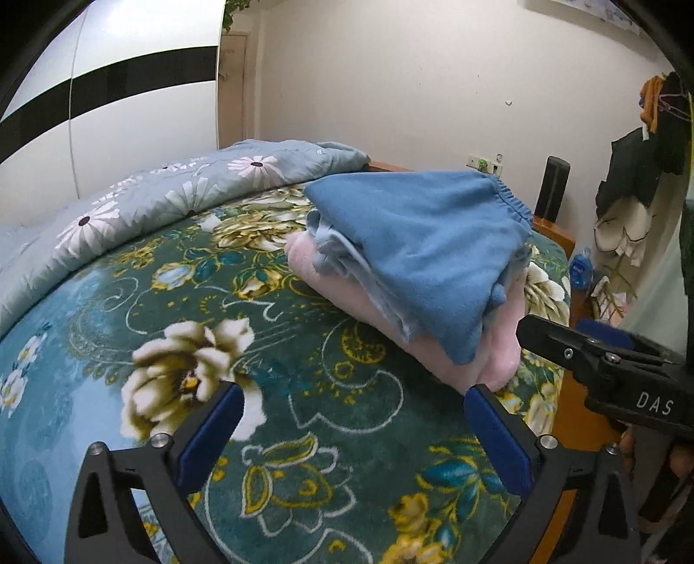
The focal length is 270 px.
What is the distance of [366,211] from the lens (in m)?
0.194

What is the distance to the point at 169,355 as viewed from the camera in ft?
0.711

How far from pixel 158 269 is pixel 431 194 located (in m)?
0.396

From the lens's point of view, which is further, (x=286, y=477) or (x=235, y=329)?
(x=235, y=329)

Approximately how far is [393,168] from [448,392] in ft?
2.815

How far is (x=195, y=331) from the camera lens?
24.5 cm

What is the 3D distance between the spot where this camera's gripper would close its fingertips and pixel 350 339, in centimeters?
11.9

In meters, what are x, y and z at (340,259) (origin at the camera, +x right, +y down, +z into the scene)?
(-0.008, -0.037, 0.216)

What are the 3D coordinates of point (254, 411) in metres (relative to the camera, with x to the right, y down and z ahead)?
(-0.075, 0.083, 0.185)

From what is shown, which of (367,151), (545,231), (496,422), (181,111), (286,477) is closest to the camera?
(496,422)

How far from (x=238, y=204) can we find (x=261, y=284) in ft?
1.112

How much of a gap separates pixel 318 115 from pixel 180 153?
1399mm

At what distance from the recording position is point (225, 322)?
0.257 metres

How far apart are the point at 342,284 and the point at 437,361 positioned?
104 millimetres

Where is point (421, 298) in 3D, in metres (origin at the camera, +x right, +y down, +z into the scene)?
(0.044, -0.004, 0.162)

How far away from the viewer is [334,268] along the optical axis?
22.9 cm

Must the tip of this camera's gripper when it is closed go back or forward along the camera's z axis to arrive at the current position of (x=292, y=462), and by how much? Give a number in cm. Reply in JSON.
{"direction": "forward", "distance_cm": 2.8}

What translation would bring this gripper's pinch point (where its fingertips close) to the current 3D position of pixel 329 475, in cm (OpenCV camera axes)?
(-1.4, 8.2, 2.4)

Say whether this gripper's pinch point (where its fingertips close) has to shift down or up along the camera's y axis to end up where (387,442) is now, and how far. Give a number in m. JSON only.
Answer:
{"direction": "down", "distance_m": 0.067}

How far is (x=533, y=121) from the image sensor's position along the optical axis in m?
1.061

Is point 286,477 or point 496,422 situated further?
point 286,477

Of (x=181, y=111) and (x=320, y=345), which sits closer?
(x=320, y=345)

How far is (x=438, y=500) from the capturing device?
142 millimetres

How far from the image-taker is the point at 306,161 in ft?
2.186

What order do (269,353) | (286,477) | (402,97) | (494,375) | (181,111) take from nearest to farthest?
(286,477) → (494,375) → (269,353) → (181,111) → (402,97)

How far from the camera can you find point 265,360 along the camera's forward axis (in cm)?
22.5

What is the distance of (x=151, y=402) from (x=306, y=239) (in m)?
0.222
